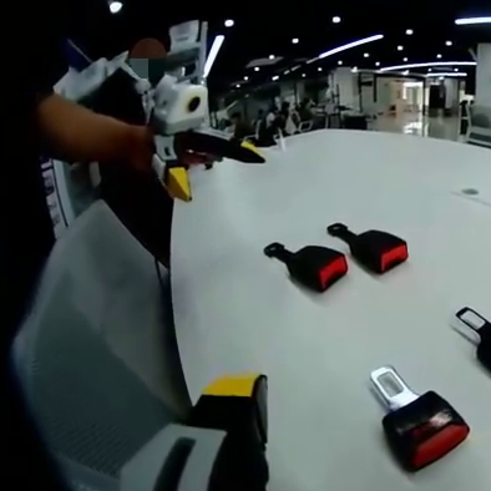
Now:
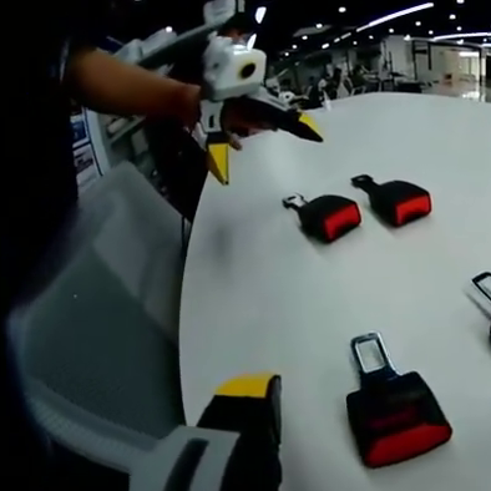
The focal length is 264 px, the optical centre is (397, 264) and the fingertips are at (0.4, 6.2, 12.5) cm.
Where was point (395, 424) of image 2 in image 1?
[429, 431]
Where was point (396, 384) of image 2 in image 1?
[420, 402]
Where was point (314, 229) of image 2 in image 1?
[307, 279]
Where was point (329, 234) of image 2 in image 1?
[323, 284]
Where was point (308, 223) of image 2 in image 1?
[298, 273]
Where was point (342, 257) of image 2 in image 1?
[337, 303]
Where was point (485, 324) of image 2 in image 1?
[472, 349]
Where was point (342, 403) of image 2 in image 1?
[376, 424]
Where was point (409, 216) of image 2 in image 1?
[390, 263]
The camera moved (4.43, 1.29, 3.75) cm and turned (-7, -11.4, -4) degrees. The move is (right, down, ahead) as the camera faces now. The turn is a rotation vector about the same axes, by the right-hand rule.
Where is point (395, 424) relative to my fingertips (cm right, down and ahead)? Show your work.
In image 1: (429, 431)
Lens distortion: significant, but it mostly cancels in the depth
Without the rotation = (429, 431) rotated by (7, 11.4, 4) degrees = (470, 398)
Parallax in x = 470 - 395 = 75 px
Pixels from centre = 470 - 397 = 73 px
Depth = (focal length · move right - pixels from centre · move ahead) / parallax = (264 · 4.43 - 73 · 3.75) / 75 = (1169.52 - 273.75) / 75 = 895.77 / 75 = 11.9 cm
Right of the camera ≈ -0.1 cm
Down from the camera ≈ 8.4 cm
Offset = (right, down, depth) - fingertips = (-0.1, 8.4, 11.9) - (0.4, 6.2, 12.5) = (-0.5, 2.2, -0.6) cm
Is that point where the fingertips would close? no
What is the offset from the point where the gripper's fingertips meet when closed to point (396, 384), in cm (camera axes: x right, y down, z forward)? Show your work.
In image 1: (420, 402)
Lens distortion: significant, but it mostly cancels in the depth
Without the rotation = (420, 402) rotated by (7, 11.4, 4) degrees = (463, 370)
Parallax in x = 463 - 396 = 67 px
Pixels from centre = 463 - 397 = 66 px
Depth = (focal length · move right - pixels from centre · move ahead) / parallax = (264 · 4.43 - 66 · 3.75) / 67 = (1169.52 - 247.5) / 67 = 922.02 / 67 = 13.8 cm
Right of the camera ≈ 0.0 cm
Down from the camera ≈ 6.8 cm
Offset = (right, down, depth) - fingertips = (0.0, 6.8, 13.8) - (0.4, 6.2, 12.5) = (-0.4, 0.6, 1.3) cm
Is that point where the fingertips would close? maybe
